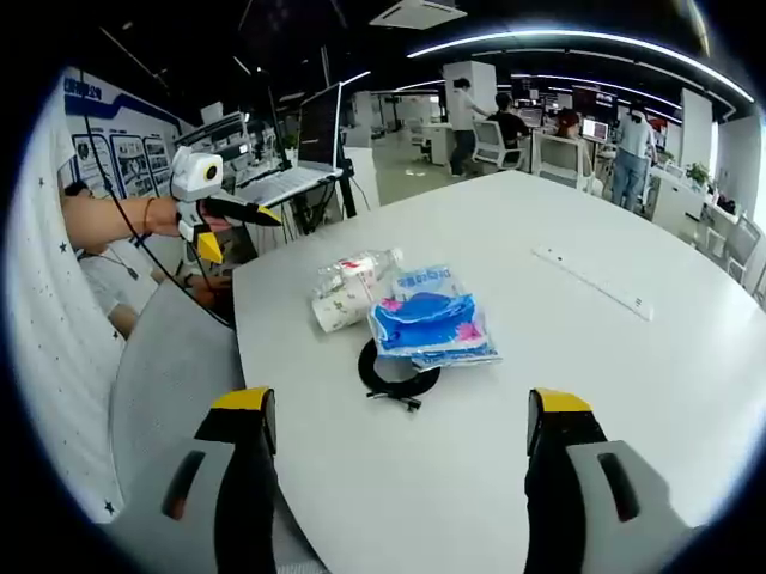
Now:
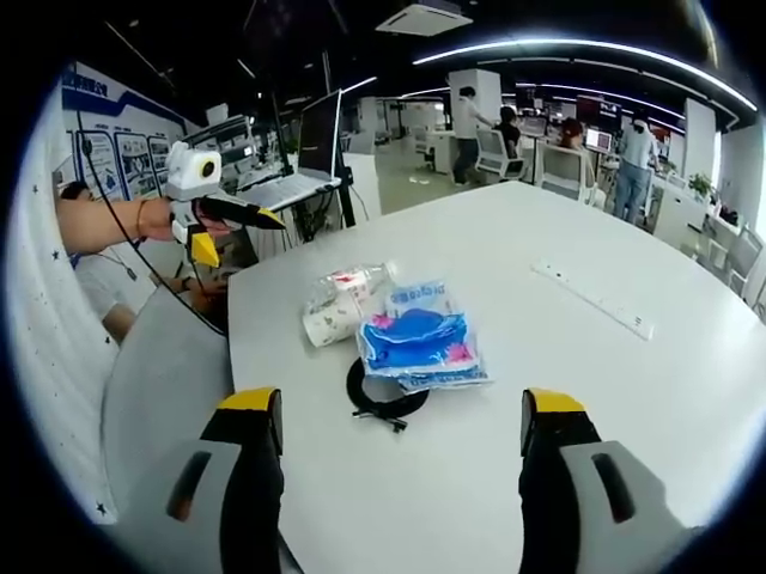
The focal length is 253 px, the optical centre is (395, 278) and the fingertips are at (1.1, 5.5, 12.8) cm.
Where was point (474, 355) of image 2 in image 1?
[483, 333]
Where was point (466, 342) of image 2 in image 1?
[474, 321]
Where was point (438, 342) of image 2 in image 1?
[448, 322]
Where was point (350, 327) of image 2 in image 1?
[360, 311]
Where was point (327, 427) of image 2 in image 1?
[339, 410]
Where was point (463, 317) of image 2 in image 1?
[471, 297]
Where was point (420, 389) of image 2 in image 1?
[433, 366]
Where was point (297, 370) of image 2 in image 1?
[307, 356]
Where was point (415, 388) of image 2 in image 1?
[429, 365]
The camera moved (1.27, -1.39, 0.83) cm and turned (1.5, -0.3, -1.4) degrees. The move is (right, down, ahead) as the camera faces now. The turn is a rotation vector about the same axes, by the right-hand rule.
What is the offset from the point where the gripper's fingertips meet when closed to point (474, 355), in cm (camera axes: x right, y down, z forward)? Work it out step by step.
Same point in image 1: (483, 333)
Lens distortion: too large to triangulate
Depth by eye ≈ 28.2 cm
Right of the camera ≈ 9.4 cm
Down from the camera ≈ 9.2 cm
From the fingertips = (right, down, depth) - fingertips = (9.4, 9.2, 28.2) - (1.1, 5.5, 12.8) = (8.3, 3.7, 15.4) cm
Between the fingers? no
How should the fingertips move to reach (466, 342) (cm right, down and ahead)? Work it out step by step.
Same point in image 1: (474, 321)
Lens distortion: too large to triangulate
Depth by eye ≈ 29.9 cm
Right of the camera ≈ 8.7 cm
Down from the camera ≈ 7.9 cm
From the fingertips = (right, down, depth) - fingertips = (8.7, 7.9, 29.9) - (1.1, 5.5, 12.8) = (7.6, 2.4, 17.1) cm
Between the fingers? no
